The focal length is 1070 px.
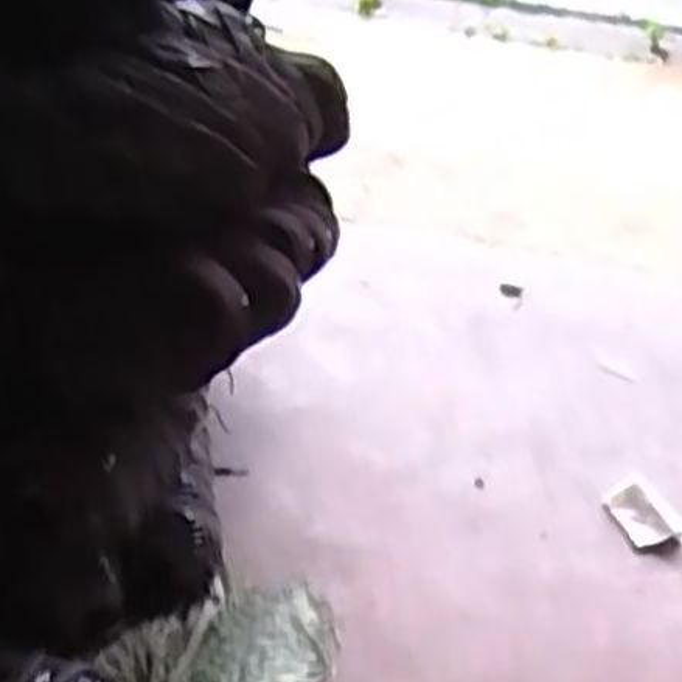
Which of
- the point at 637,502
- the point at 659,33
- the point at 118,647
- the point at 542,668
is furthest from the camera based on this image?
the point at 659,33

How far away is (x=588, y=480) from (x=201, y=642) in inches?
21.83

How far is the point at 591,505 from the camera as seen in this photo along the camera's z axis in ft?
4.429

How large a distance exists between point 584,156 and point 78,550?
1.394 m

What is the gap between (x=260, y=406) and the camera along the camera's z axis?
136.5cm

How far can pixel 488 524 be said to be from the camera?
1287 millimetres

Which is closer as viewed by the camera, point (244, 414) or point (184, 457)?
point (184, 457)

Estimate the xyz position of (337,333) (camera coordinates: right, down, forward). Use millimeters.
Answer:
(-5, -11, 1451)

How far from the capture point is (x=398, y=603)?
121.0 cm

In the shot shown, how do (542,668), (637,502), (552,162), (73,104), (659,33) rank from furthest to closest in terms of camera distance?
(659,33) > (552,162) > (637,502) > (542,668) > (73,104)

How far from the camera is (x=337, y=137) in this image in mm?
1082

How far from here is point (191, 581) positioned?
1.081m

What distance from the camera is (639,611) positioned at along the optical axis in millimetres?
1242

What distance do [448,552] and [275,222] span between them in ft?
1.608

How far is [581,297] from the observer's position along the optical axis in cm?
169.7

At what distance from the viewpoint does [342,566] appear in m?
1.229

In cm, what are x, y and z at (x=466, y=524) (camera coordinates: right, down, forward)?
(14.5, 21.3, 128.2)

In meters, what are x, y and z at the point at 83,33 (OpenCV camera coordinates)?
(-0.215, -0.257, 0.865)

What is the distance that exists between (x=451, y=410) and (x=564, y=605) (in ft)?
0.916

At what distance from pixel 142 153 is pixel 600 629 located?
2.349 feet

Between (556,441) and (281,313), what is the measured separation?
600mm

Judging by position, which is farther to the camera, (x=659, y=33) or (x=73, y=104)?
(x=659, y=33)

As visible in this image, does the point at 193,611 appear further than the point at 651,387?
No
